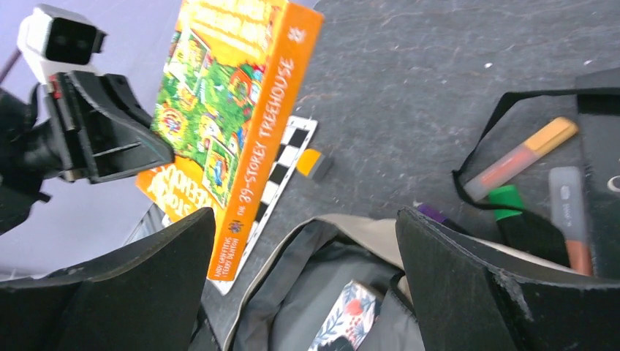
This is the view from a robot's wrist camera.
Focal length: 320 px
lateral delta fingertips to the black bag strap
Give it in millimetres. Use signs: + is left. -225
How far does the hand need to go straight ahead to be even with the dark book in millimetres? 158
Where along the depth axis is the black bag strap, counting from the camera in millimetres? 346
How far sideways must you move the gripper to be aligned with the dark book in millimetres? Use signs: + is left. -277
